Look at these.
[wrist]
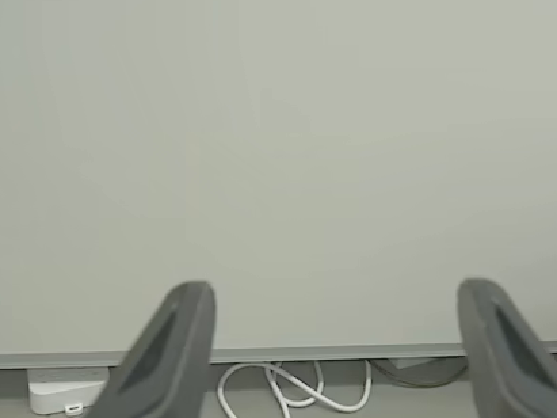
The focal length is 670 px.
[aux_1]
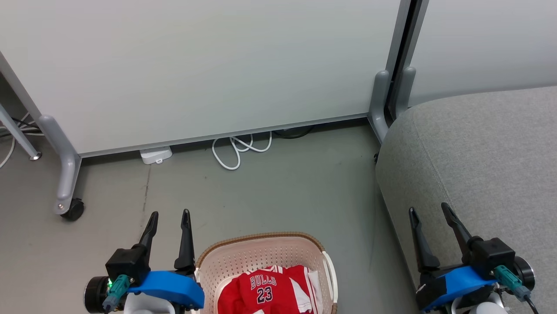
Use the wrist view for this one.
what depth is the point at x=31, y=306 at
Roughly 759 mm.
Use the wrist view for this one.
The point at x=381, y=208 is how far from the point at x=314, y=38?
Roughly 200 mm.
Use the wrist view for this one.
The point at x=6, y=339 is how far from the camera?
Roughly 777 mm.
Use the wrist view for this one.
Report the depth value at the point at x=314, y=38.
Roughly 653 mm.
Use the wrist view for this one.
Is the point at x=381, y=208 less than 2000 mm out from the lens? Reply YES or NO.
YES.
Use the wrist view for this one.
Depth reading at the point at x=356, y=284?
Roughly 777 mm.
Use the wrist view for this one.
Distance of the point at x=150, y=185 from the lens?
Roughly 707 mm.
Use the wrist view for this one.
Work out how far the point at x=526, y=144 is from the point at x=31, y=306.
Roughly 577 mm.
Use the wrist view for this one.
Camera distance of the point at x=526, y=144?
Roughly 715 mm.
